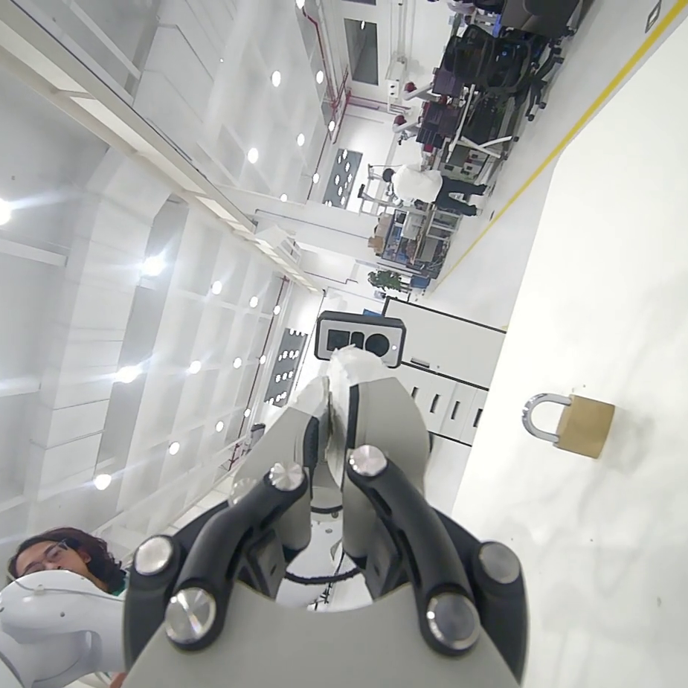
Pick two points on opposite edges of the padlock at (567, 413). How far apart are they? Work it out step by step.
Real span ~ 4.5 cm
Edge pixels: (558, 448), (573, 394)
Span in the image = sqrt((573 - 558)**2 + (448 - 394)**2) = 56 px
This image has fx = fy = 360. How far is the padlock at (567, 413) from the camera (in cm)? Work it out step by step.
Depth = focal length * real span / span in the image = 360 * 4.5 / 56 = 28.9 cm
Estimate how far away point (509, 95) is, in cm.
405.8
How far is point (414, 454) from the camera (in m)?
0.099
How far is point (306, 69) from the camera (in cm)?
508.0
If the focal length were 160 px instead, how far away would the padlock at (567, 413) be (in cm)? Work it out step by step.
Depth = focal length * real span / span in the image = 160 * 4.5 / 56 = 12.9 cm
